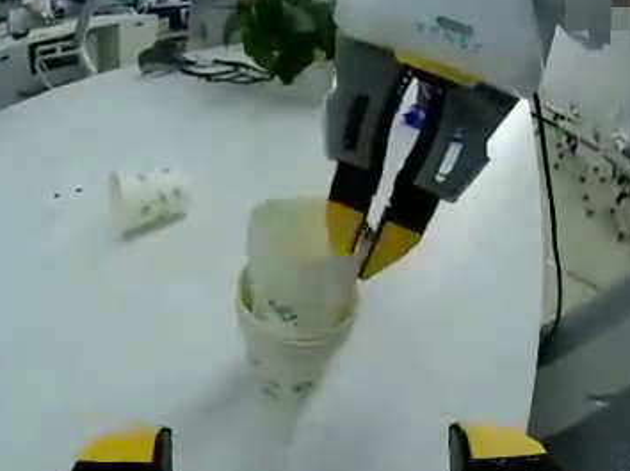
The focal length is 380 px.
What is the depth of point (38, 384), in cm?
24.1
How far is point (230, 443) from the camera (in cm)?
24.4
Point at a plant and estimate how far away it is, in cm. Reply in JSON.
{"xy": [283, 23], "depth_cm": 65.1}
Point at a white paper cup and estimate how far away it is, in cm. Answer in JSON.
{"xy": [287, 367], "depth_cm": 22.6}
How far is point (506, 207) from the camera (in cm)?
57.7
